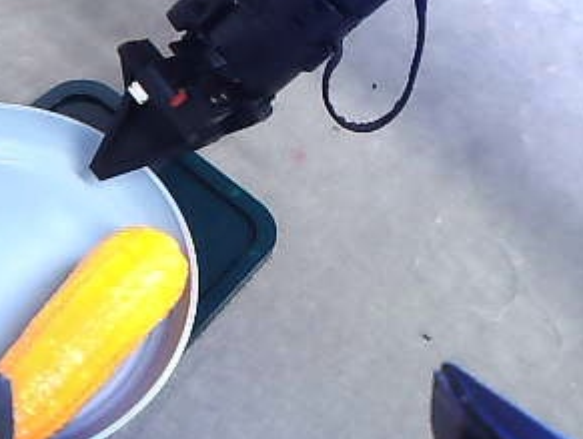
<question>Estimate the extra distance from the camera to the spot at <295, 295> compared with the spot at <455, 371>. Tell me briefly.</question>
<answer>The spot at <295, 295> sits 39.2cm further back.</answer>
<question>Estimate the extra distance from the camera to the spot at <205, 225> compared with the spot at <103, 277>. Tell me briefly.</question>
<answer>The spot at <205, 225> sits 8.9cm further back.</answer>
<question>Estimate the extra distance from the camera to the spot at <393, 199> compared with the spot at <109, 329>. Tell me briefly.</question>
<answer>The spot at <393, 199> sits 15.7cm further back.</answer>
<question>What is the depth value of the spot at <353, 51>? Tell me briefly.</question>
<answer>The depth is 64.5cm.</answer>
<question>Report the point-to-point distance between the spot at <205, 225> and the spot at <109, 329>. Tell me briefly.</question>
<answer>Approximately 11.8cm.</answer>
